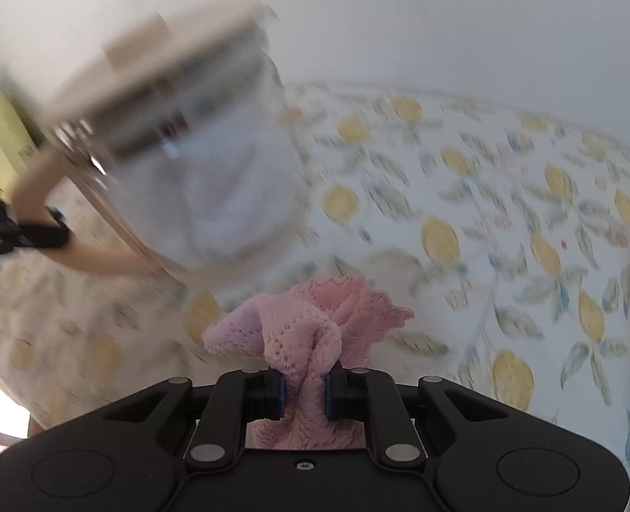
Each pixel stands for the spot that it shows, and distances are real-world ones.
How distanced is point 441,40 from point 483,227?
237 millimetres

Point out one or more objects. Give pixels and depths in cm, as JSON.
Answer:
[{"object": "pink cloth", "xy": [309, 330], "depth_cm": 11.3}, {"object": "jug", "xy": [202, 161], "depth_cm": 16.0}]

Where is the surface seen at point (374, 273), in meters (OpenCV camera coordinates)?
(0.044, 0.013, 0.242)

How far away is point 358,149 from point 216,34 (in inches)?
8.52

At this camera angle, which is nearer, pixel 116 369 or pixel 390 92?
pixel 116 369

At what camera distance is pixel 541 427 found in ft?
0.178

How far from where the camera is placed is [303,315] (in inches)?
4.62

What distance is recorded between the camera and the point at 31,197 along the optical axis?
153 mm

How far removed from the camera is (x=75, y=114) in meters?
0.116

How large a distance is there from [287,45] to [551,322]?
42.2 centimetres

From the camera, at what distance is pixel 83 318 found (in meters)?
0.253

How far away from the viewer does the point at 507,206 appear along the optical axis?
256 millimetres

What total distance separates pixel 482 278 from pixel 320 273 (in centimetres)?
12.3

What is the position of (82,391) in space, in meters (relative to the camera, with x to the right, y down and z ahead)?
(-0.199, 0.112, 0.212)

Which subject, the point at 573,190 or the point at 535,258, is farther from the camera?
the point at 573,190

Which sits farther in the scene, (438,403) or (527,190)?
(527,190)

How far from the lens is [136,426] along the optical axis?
0.186 feet

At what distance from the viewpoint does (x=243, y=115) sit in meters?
0.159
